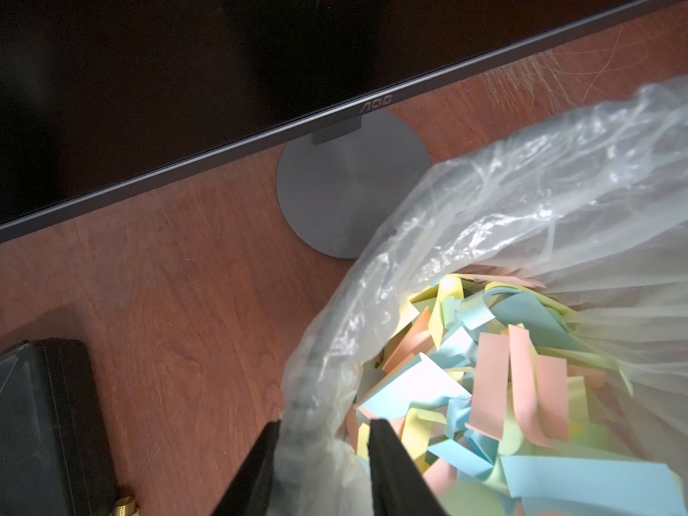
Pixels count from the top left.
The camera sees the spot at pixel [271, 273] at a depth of 34.7 cm.
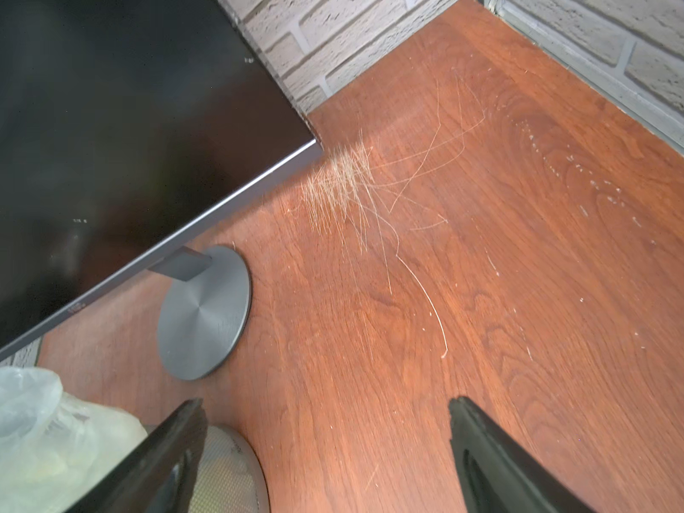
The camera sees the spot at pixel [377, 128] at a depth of 42.3 cm.
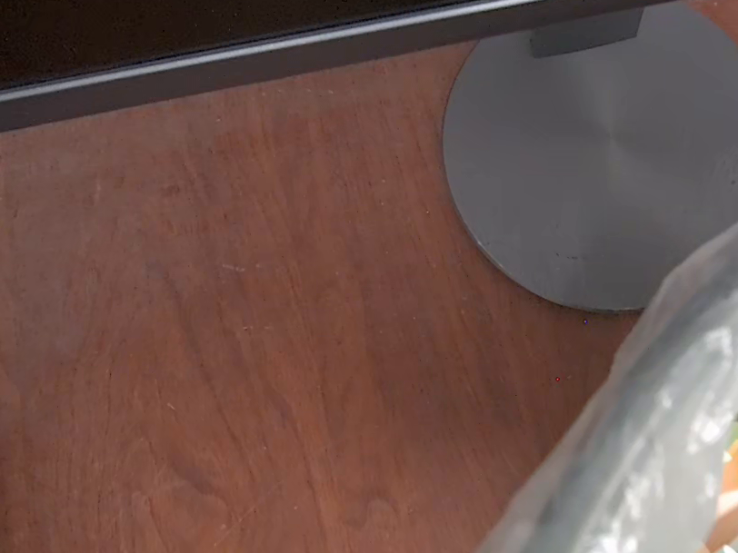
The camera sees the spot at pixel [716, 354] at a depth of 8.1 cm.
